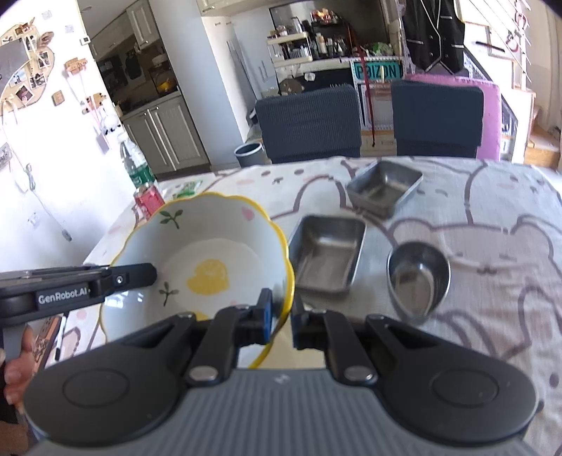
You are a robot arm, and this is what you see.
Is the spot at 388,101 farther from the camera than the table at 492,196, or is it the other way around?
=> I'd go with the spot at 388,101.
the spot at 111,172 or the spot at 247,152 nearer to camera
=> the spot at 111,172
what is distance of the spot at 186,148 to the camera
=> Roughly 2.485 metres from the viewpoint.
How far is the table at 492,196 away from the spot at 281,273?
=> It's about 0.513 metres.
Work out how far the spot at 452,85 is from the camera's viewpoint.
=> Somewhere near 0.700 metres.
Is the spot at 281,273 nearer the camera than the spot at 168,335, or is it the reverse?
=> Closer: the spot at 168,335
